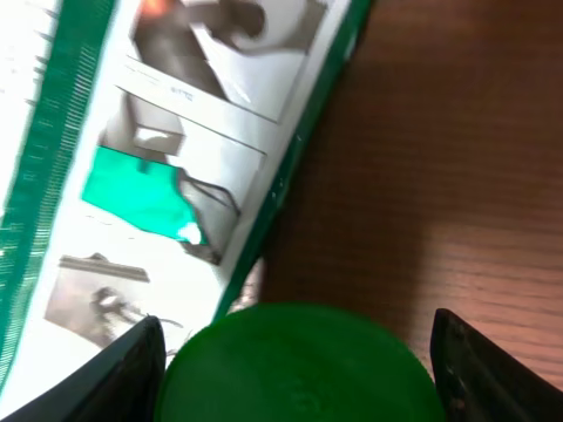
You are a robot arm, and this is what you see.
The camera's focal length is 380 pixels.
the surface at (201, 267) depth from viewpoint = 12 cm
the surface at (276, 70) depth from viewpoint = 11 cm
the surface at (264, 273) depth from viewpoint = 13 cm
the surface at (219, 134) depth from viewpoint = 11 cm
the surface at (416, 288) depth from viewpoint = 13 cm
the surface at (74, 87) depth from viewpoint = 12 cm
